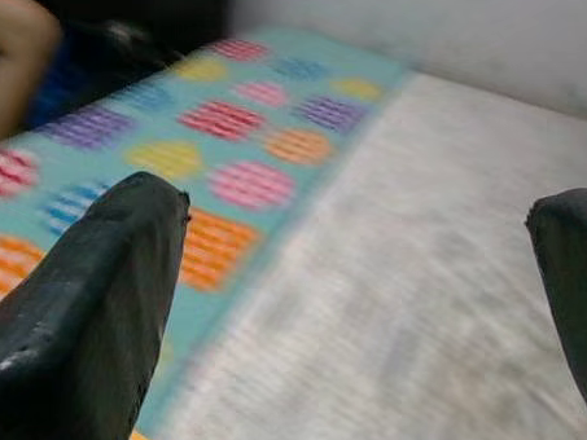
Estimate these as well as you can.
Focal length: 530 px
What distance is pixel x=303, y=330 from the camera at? 58.4 centimeters.
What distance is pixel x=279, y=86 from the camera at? 109.8 centimeters.
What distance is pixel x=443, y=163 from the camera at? 92.8 centimeters.
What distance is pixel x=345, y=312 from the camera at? 61.2 centimeters.
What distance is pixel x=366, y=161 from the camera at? 90.0 centimeters.
